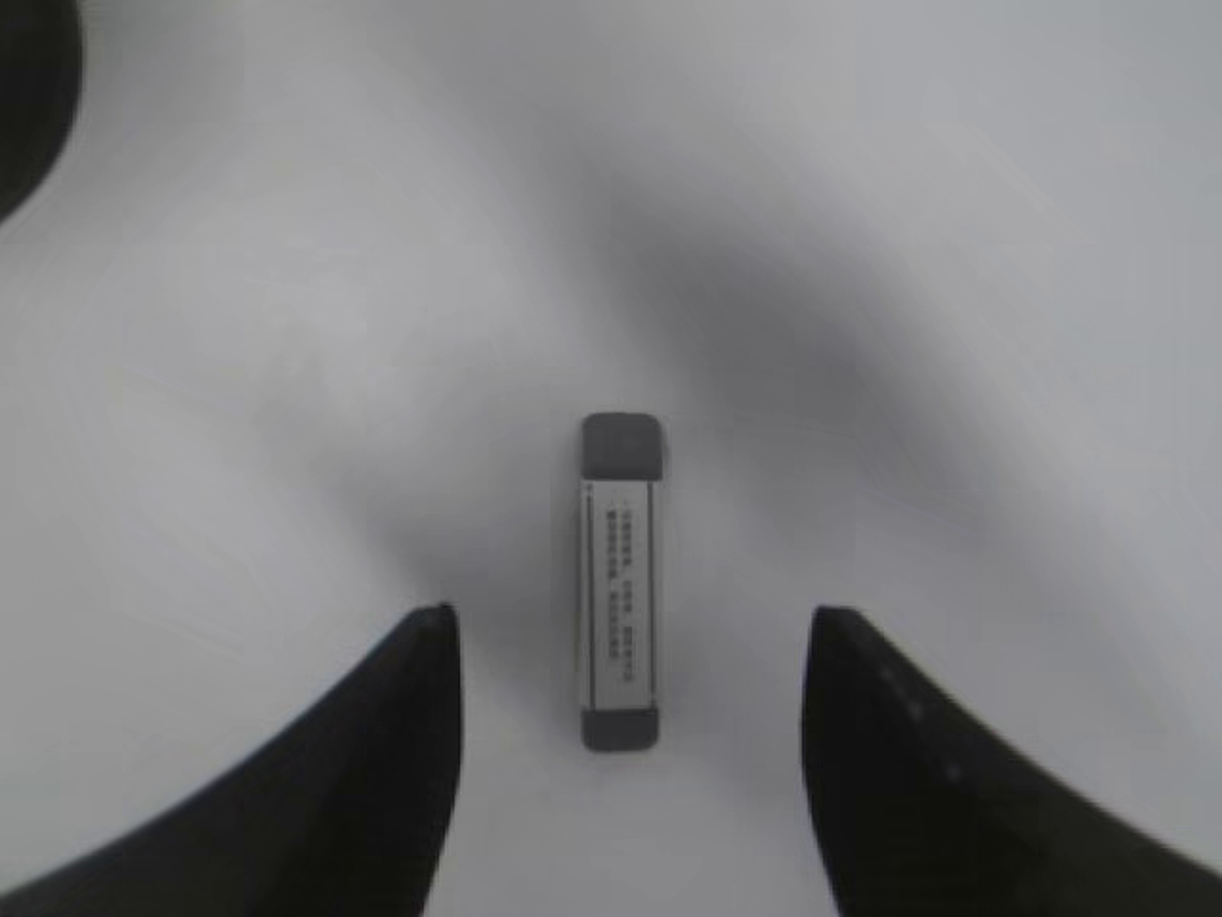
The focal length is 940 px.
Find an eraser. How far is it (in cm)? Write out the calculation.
Position in the image: (621, 444)
Opposite edges: (619, 750), (623, 413)
Size in pixels = √((623 − 619)² + (750 − 413)²) = 337 px
Real size ≈ 7.1 cm
Distance = focal length × real size / size in pixels = 940 × 7.1 / 337 = 19.8 cm
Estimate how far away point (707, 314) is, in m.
0.198
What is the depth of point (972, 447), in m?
0.207
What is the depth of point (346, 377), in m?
0.192
